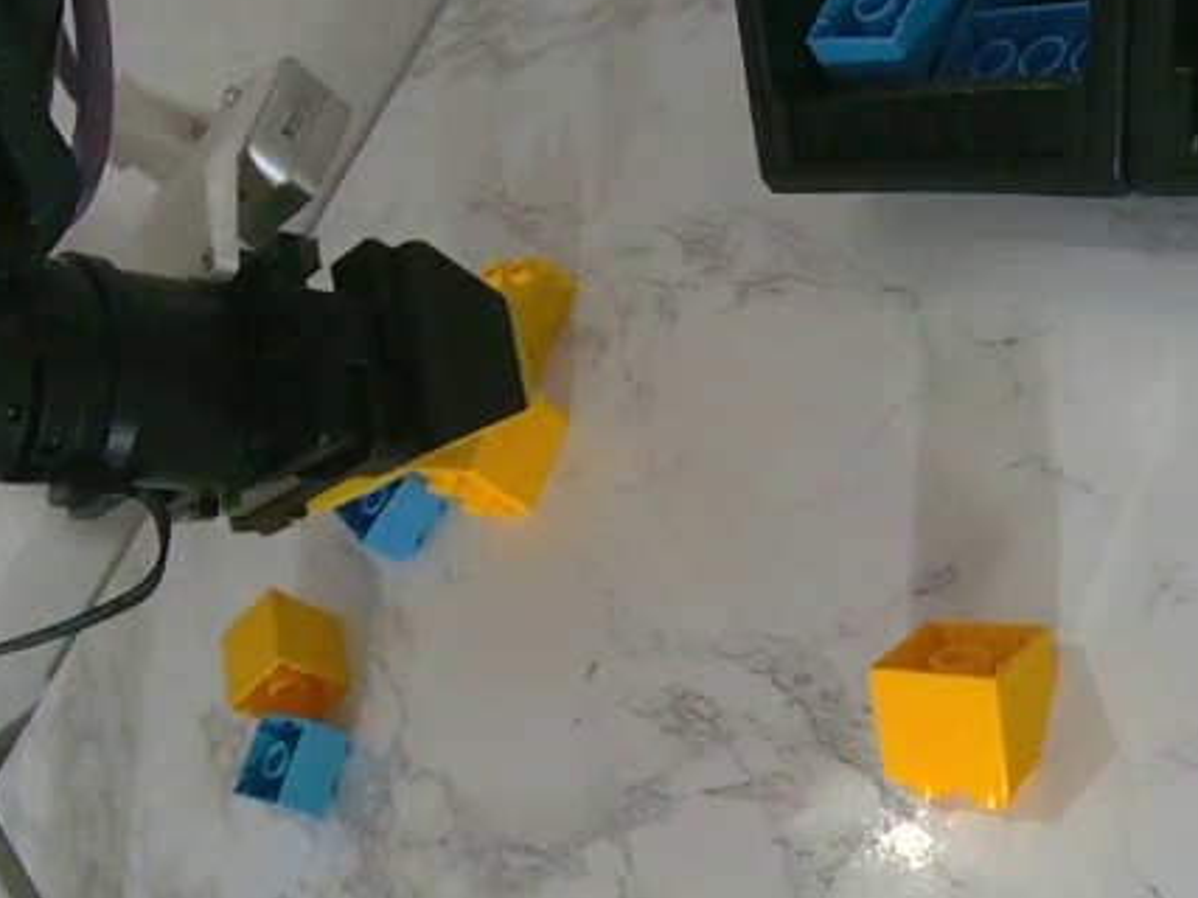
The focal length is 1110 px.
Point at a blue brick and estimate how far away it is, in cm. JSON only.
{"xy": [887, 15], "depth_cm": 31.0}
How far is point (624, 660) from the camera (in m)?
0.340
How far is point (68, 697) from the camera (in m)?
0.563
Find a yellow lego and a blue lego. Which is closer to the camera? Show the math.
Yellow lego: pixel (963, 691), depth ≈ 23.6 cm
Blue lego: pixel (295, 759), depth ≈ 38.4 cm
Compare the depths: 23.6 < 38.4
Closer to the camera: yellow lego
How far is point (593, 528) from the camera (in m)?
0.372
